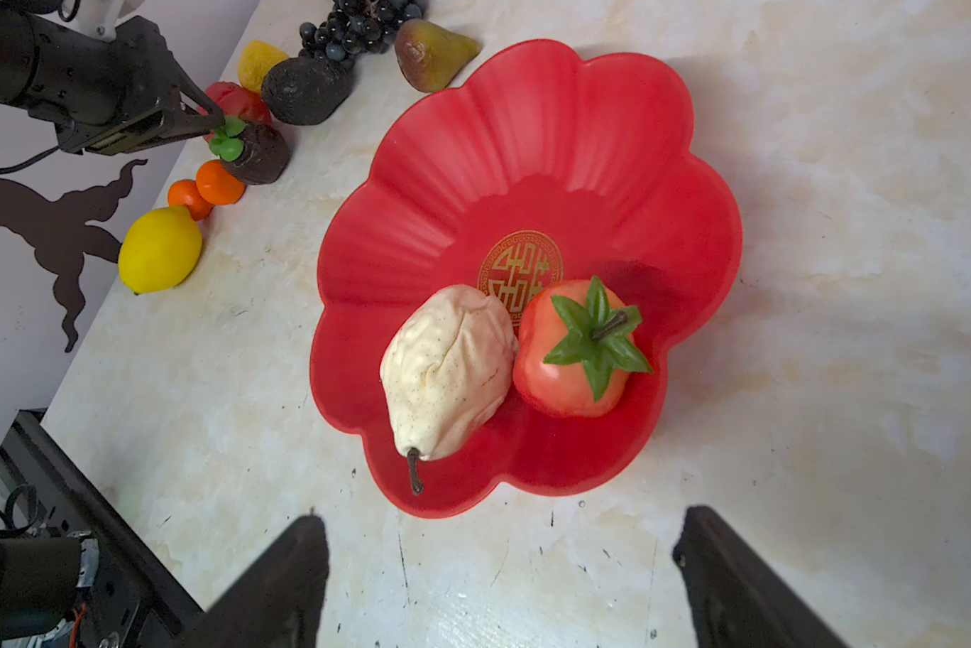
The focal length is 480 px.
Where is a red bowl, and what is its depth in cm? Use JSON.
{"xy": [537, 175], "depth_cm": 32.3}
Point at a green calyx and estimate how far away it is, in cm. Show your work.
Pixel: (599, 344)
Endpoints: (546, 363), (641, 314)
Span in the image = √((641 - 546)² + (363 - 314)²) = 107 px
Actual span ≈ 4.4 cm
Distance from the camera = focal length · actual span / span in the image = 480 · 4.4 / 107 = 19.7 cm
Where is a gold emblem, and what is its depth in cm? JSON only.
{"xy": [523, 264], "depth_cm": 30.3}
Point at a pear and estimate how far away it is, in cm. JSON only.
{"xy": [433, 51], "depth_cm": 37.6}
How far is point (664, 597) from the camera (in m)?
0.21
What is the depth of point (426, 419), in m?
0.21
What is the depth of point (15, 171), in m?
0.56
